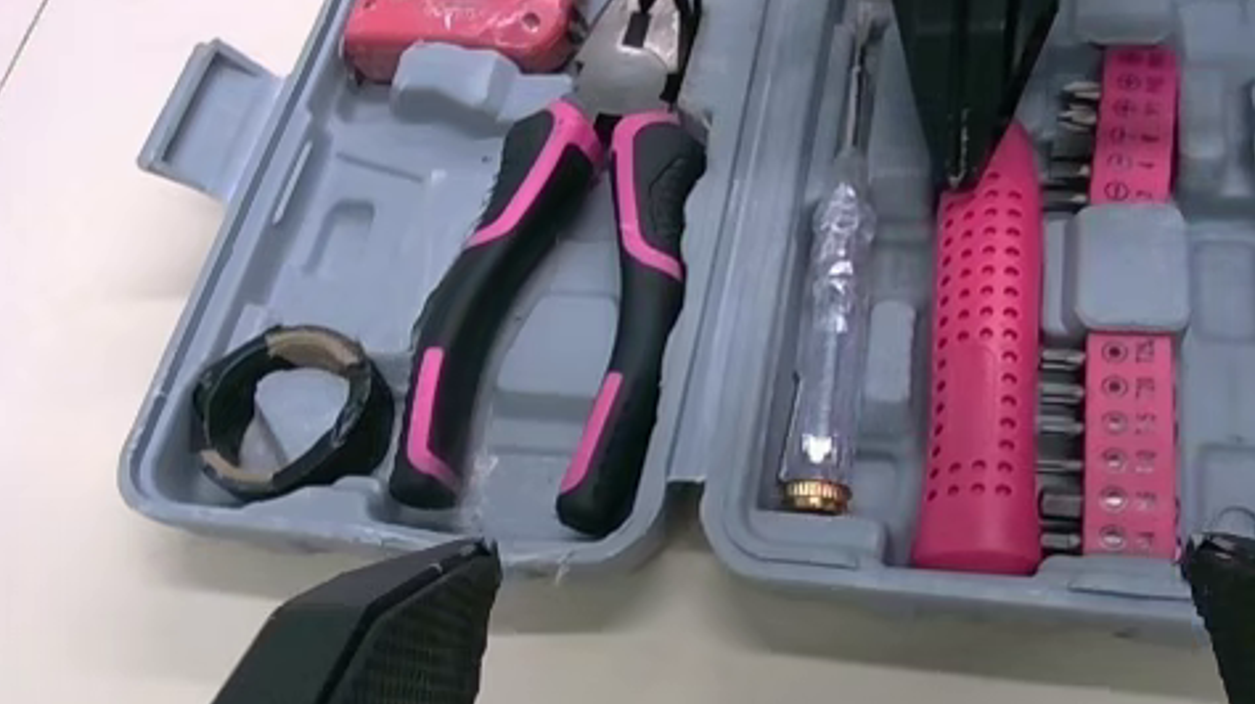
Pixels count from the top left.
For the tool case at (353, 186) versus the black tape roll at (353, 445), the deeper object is the tool case.
